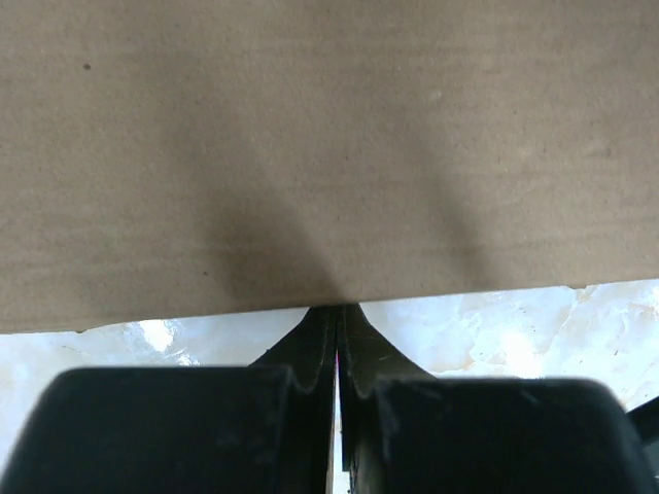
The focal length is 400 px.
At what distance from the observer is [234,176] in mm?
129

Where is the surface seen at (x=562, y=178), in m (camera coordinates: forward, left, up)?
(0.138, -0.079, 0.024)

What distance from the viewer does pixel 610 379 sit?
0.178 meters

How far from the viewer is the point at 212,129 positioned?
125 millimetres

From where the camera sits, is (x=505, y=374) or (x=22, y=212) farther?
(x=505, y=374)

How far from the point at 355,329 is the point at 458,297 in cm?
7.1

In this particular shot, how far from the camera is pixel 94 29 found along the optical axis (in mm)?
115

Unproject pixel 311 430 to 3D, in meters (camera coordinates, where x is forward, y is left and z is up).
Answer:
(0.052, 0.003, -0.024)

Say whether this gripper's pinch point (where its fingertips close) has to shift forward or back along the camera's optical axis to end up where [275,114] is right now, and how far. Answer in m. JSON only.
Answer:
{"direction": "back", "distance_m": 0.023}

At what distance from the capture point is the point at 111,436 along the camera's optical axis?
31 mm

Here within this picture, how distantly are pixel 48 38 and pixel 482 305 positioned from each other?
0.560 ft

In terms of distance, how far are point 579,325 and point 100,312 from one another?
18.7 cm

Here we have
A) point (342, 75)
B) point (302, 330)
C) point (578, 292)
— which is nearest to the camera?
point (302, 330)

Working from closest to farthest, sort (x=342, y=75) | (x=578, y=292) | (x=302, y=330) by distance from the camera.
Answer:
(x=302, y=330) < (x=342, y=75) < (x=578, y=292)

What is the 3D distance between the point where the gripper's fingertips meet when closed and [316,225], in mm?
31

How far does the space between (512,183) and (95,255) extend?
0.465ft

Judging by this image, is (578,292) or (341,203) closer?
(341,203)

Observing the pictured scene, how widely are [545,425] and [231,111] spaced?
4.70 inches

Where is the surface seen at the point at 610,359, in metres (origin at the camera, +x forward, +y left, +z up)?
(0.175, -0.121, -0.049)

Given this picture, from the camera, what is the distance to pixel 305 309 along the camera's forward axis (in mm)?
151

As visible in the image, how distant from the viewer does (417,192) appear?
135 millimetres

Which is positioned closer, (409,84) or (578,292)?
(409,84)

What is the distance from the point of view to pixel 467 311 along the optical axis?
161 millimetres

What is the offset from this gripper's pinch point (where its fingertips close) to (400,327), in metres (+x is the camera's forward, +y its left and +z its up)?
(0.010, -0.025, -0.013)

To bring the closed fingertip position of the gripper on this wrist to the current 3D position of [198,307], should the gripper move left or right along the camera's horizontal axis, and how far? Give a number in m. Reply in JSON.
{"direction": "left", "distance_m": 0.048}

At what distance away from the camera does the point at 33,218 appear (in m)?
0.127

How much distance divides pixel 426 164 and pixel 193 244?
8.2cm
